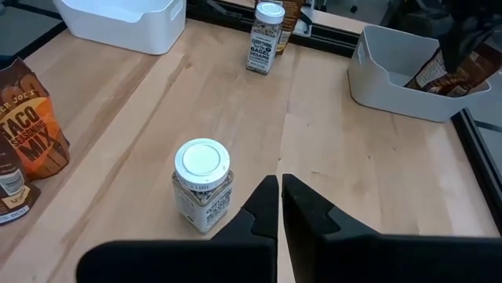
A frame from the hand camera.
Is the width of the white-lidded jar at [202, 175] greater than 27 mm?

Yes

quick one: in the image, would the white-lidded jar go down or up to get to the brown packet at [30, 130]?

Up

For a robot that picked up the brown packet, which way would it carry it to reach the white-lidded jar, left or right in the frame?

Right

